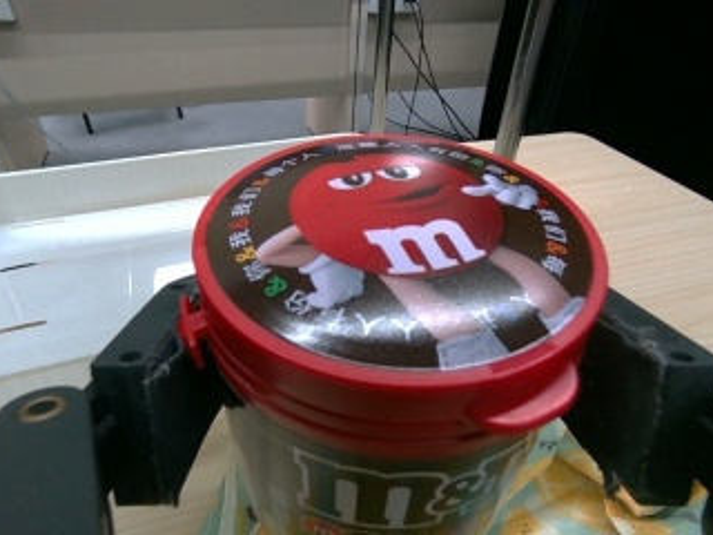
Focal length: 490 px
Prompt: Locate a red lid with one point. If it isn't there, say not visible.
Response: column 399, row 253

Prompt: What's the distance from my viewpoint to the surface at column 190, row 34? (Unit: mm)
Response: 1502

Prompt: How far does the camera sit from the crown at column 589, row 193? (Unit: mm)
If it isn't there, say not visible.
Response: not visible

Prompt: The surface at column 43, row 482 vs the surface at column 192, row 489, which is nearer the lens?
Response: surface at column 43, row 482

